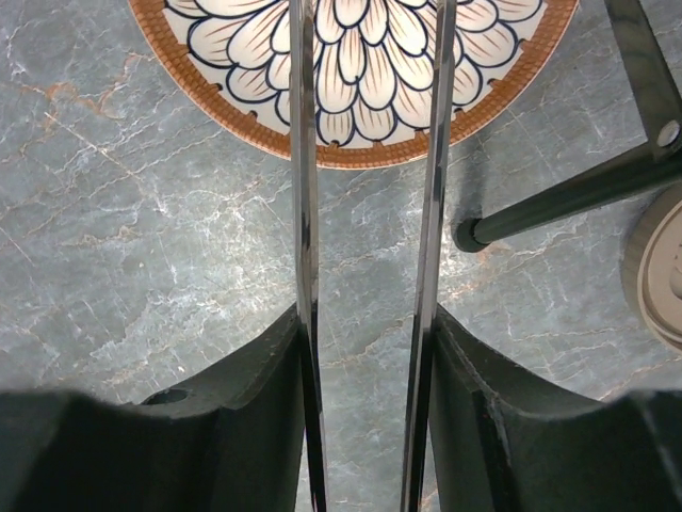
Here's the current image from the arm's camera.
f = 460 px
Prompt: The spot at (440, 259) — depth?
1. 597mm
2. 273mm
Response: 2. 273mm

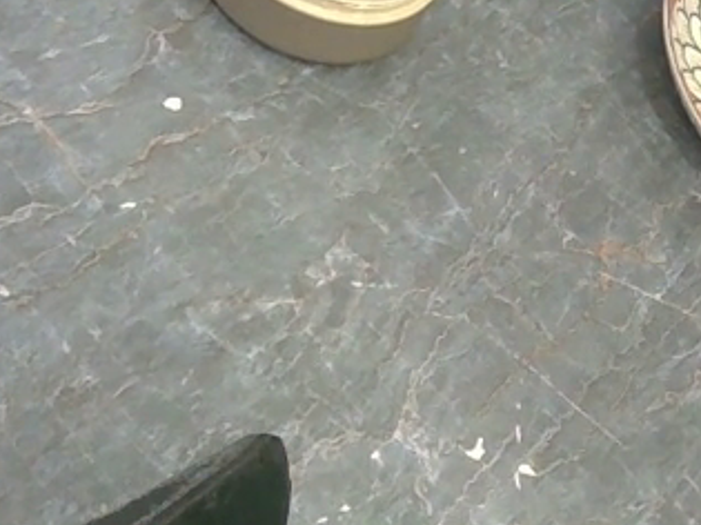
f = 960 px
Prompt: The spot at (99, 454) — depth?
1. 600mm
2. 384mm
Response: 2. 384mm

